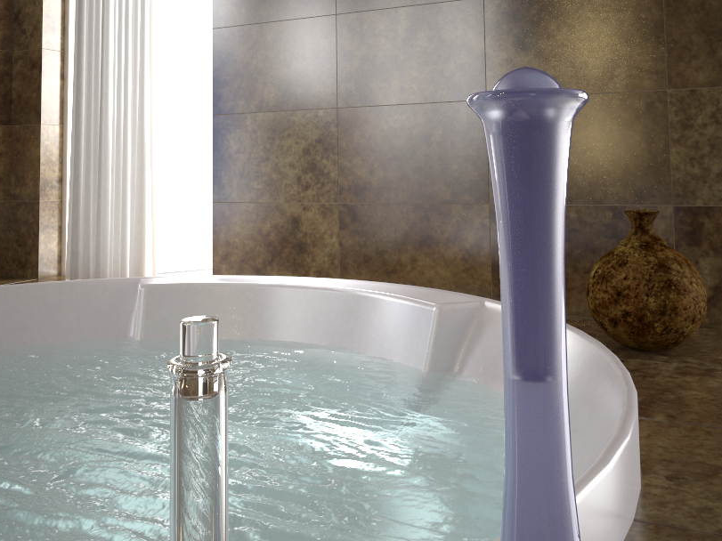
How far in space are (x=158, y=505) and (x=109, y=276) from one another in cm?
252

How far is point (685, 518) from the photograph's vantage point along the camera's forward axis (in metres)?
0.86

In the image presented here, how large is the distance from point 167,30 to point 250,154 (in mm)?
1253

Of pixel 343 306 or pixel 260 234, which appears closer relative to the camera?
pixel 343 306

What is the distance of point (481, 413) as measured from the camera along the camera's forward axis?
1361 millimetres

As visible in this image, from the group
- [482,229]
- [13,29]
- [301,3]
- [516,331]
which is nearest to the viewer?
[516,331]

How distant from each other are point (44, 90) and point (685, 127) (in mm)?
2824

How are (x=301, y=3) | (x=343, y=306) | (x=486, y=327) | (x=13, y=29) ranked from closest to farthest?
(x=486, y=327)
(x=343, y=306)
(x=301, y=3)
(x=13, y=29)

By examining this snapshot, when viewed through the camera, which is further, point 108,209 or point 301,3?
point 108,209

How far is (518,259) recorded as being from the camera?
33 cm

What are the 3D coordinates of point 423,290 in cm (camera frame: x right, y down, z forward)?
(14, 4, 180)

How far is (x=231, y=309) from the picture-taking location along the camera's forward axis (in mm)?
1988

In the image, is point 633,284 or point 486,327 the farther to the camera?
point 486,327

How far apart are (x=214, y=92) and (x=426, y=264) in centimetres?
114

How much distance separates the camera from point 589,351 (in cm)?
125

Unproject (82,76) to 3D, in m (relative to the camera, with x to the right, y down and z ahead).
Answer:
(-1.25, -0.86, 3.38)

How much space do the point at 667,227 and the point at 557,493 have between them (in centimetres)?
220

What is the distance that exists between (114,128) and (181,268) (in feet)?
3.41

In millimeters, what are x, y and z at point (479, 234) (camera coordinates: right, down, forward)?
(404, -124, 2646)

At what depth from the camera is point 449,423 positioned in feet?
4.30

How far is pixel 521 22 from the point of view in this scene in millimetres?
2473

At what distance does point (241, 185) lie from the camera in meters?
3.09

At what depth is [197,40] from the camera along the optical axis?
3.94m
